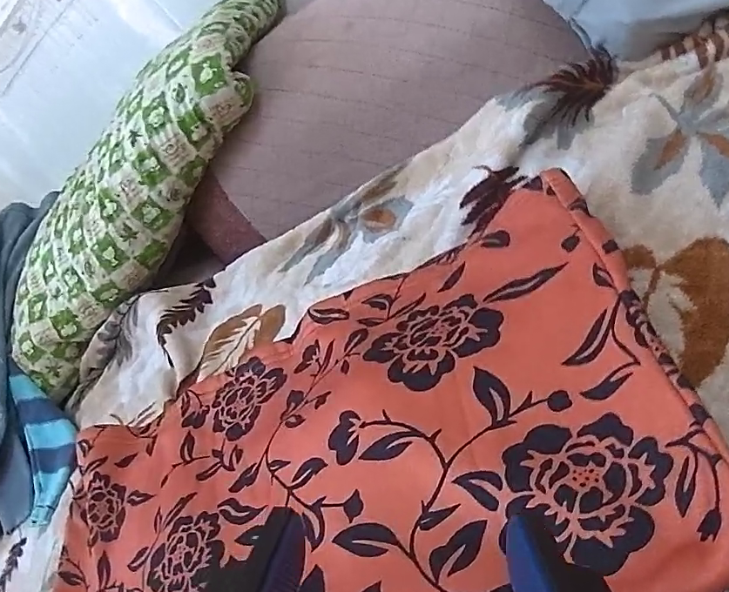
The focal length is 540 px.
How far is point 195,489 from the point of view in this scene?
13.44 inches

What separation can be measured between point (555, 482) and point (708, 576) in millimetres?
76

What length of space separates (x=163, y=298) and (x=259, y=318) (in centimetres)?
17.2

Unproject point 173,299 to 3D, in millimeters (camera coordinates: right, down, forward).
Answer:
(-229, 0, 616)

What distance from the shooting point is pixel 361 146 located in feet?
1.954

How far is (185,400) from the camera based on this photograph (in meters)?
0.439

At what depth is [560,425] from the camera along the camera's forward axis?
8.54 inches

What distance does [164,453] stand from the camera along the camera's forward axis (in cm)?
40.4

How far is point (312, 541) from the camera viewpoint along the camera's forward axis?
249 mm

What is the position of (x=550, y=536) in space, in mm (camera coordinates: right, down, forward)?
(37, 47, 94)

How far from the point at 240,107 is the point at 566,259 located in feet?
1.422

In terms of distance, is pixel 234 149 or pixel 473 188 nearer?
pixel 473 188

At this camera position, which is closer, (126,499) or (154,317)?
(126,499)

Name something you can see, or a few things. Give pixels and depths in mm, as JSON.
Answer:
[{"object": "green checked pillow", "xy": [131, 191], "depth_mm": 587}, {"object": "striped teal sleeve", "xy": [47, 441], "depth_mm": 614}]

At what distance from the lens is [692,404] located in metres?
0.176

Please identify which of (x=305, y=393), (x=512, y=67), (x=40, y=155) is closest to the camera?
(x=305, y=393)

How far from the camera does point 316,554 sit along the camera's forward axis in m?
0.240

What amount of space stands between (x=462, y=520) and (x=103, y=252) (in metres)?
0.565
